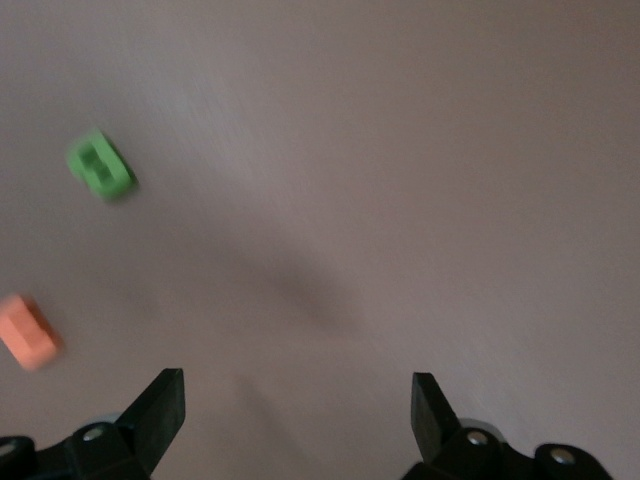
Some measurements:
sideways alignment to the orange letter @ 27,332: Left: 0.145 metres
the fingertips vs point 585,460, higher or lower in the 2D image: Higher
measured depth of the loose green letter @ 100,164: 0.208 metres
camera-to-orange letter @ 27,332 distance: 0.202 metres
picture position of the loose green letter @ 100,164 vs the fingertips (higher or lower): Higher
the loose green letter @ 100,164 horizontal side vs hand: Left
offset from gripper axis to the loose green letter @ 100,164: Left: 0.110 metres, up: 0.101 metres
